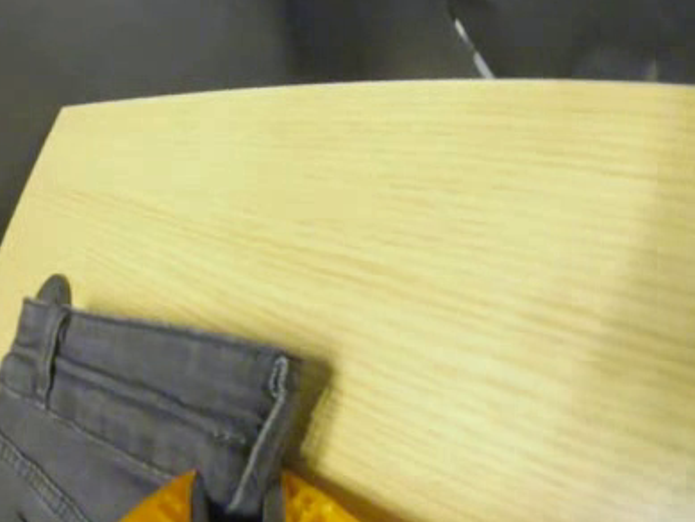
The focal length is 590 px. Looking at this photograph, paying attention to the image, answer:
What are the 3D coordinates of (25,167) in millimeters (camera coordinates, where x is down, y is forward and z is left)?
(-86, 406, 255)

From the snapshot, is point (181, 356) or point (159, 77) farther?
point (159, 77)

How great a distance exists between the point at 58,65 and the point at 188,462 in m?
0.382

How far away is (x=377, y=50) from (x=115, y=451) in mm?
545

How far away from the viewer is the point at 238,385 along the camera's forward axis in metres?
0.154

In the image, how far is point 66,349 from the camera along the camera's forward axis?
0.211 metres

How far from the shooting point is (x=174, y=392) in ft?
0.551

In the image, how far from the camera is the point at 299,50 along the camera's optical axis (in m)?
0.487

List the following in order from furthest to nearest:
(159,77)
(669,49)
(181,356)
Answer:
(669,49)
(159,77)
(181,356)

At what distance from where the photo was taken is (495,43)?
27.09 inches

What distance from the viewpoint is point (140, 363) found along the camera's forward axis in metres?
0.181

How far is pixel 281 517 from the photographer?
0.401ft

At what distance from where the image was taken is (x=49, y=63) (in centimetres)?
38.3

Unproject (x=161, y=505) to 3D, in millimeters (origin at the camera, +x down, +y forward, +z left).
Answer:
(68, 123, 42)

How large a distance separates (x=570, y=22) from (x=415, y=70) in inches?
8.30

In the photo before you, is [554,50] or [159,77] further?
[554,50]

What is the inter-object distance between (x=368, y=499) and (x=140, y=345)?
96 millimetres
